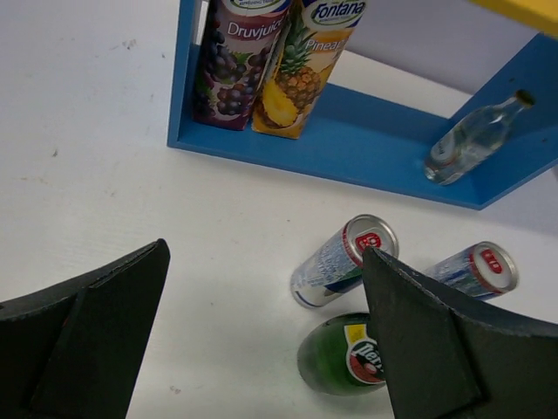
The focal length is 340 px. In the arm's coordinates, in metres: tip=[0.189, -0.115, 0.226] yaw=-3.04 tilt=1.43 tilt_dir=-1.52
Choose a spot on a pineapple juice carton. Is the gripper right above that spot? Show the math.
Pineapple juice carton: at (318, 30)
Spot straight below the gripper: (196, 341)
Error right in the image ≈ 0.060 m
Error up in the image ≈ 0.270 m
Image right, in the arm's axes = (cos(yaw), sin(yaw)) = (cos(-3.04), sin(-3.04)) = (-0.995, -0.101)
Image up, in the arm's axes = (-sin(yaw), cos(yaw)) = (0.101, -0.995)
Move = error right · image right + error up · image up = 0.060 · (-0.995, -0.101) + 0.270 · (0.101, -0.995) = (-0.032, -0.275) m
Target = tip + move = (0.189, -0.115) + (-0.032, -0.275) = (0.157, -0.390) m
Distance to move = √((-0.032)² + (-0.275)²) = 0.277 m
Lined up (within 0.02 m)? 0.277 ≥ 0.02, so no
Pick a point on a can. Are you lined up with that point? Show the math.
Can: at (332, 271)
Spot straight below the gripper: (196, 341)
Error right in the image ≈ 0.102 m
Error up in the image ≈ 0.054 m
Image right, in the arm's axes = (cos(yaw), sin(yaw)) = (cos(-3.04), sin(-3.04)) = (-0.995, -0.101)
Image up, in the arm's axes = (-sin(yaw), cos(yaw)) = (0.101, -0.995)
Move = error right · image right + error up · image up = 0.102 · (-0.995, -0.101) + 0.054 · (0.101, -0.995) = (-0.096, -0.064) m
Target = tip + move = (0.189, -0.115) + (-0.096, -0.064) = (0.093, -0.179) m
Distance to move = √((-0.096)² + (-0.064)²) = 0.115 m
Lined up (within 0.02 m)? 0.115 ≥ 0.02, so no
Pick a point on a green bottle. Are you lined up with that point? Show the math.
Green bottle: at (340, 362)
Spot straight below the gripper: (196, 341)
Error right in the image ≈ 0.105 m
Error up in the image ≈ -0.023 m
Image right, in the arm's axes = (cos(yaw), sin(yaw)) = (cos(-3.04), sin(-3.04)) = (-0.995, -0.101)
Image up, in the arm's axes = (-sin(yaw), cos(yaw)) = (0.101, -0.995)
Move = error right · image right + error up · image up = 0.105 · (-0.995, -0.101) + (-0.023) · (0.101, -0.995) = (-0.107, 0.012) m
Target = tip + move = (0.189, -0.115) + (-0.107, 0.012) = (0.082, -0.103) m
Distance to move = √((-0.107)² + 0.012²) = 0.108 m
Lined up (within 0.02 m)? 0.108 ≥ 0.02, so no
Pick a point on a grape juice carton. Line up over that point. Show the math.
Grape juice carton: at (242, 28)
Spot straight below the gripper: (196, 341)
Error right in the image ≈ -0.013 m (measured parallel to the ground, though from here the point appears right of the landing spot)
Error up in the image ≈ 0.256 m
Image right, in the arm's axes = (cos(yaw), sin(yaw)) = (cos(-3.04), sin(-3.04)) = (-0.995, -0.101)
Image up, in the arm's axes = (-sin(yaw), cos(yaw)) = (0.101, -0.995)
Move = error right · image right + error up · image up = -0.013 · (-0.995, -0.101) + 0.256 · (0.101, -0.995) = (0.039, -0.253) m
Target = tip + move = (0.189, -0.115) + (0.039, -0.253) = (0.228, -0.368) m
Distance to move = √(0.039² + (-0.253)²) = 0.256 m
Already lined up (within 0.02 m)? 0.256 ≥ 0.02, so no
